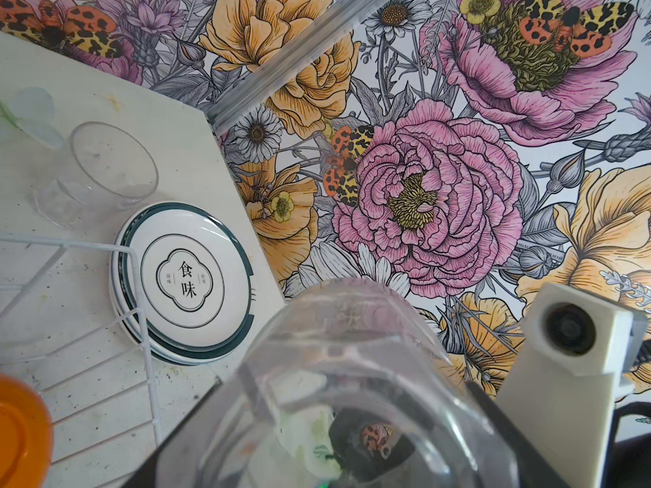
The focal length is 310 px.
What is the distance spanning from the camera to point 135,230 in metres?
0.367

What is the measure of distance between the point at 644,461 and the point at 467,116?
503 mm

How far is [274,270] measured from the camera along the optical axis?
2.367ft

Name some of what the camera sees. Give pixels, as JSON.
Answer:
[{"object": "upright clear cup", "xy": [101, 176]}]

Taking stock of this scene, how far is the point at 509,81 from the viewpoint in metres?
0.503

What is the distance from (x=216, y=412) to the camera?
0.286 feet

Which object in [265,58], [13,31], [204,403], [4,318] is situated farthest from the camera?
[265,58]

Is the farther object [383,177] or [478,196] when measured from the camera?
[383,177]

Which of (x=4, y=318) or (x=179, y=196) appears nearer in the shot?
(x=4, y=318)

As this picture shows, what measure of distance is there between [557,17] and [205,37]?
1.936ft

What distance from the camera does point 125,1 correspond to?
16.73 inches

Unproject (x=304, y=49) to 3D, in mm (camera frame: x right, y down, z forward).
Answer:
(-43, -376, 624)

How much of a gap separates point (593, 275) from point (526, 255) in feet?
0.338

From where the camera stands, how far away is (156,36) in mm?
493

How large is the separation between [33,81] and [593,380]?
583 mm

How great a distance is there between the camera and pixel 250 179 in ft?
2.382

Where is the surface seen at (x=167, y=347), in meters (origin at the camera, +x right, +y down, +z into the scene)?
(-0.165, 0.102, 0.345)

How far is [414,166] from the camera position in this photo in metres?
0.579
